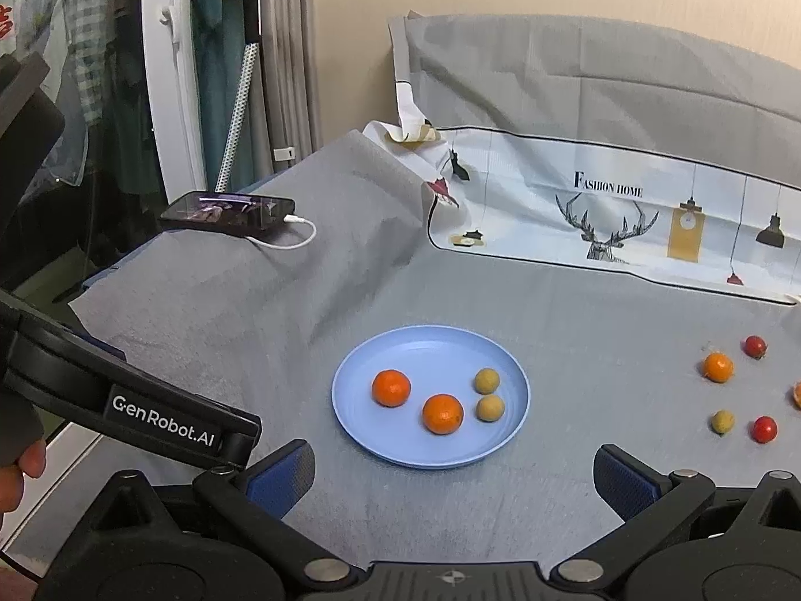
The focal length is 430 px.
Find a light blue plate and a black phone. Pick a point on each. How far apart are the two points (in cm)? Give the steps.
Light blue plate: at (401, 453), depth ~ 38.5 cm
Black phone: at (229, 211), depth ~ 41.7 cm
Difference in the image plane ~ 32.0 cm
Depth difference = 41.7 - 38.5 = 3.2 cm
Straight-line distance = sqrt(difference in the image plane**2 + depth difference**2) = sqrt(32.0**2 + 3.2**2) = 32.2 cm
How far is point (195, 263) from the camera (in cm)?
36.0
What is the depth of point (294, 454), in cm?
11.9
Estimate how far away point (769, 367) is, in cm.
48.7
